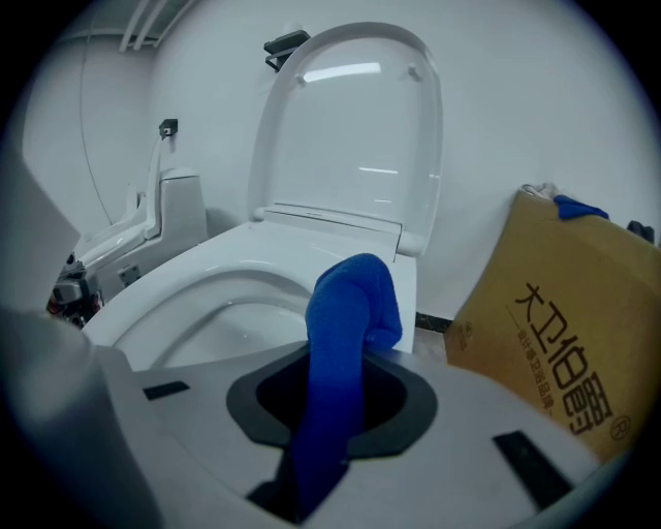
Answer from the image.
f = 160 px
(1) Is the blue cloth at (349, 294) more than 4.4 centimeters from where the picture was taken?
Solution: Yes
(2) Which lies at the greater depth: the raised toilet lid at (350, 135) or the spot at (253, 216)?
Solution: The spot at (253, 216)
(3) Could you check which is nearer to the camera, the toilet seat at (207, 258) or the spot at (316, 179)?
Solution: The toilet seat at (207, 258)
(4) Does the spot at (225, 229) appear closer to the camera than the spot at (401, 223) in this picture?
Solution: No
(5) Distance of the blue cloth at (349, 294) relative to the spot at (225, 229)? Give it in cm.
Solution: 102.7 centimeters
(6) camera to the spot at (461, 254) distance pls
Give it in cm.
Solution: 45.2 centimeters
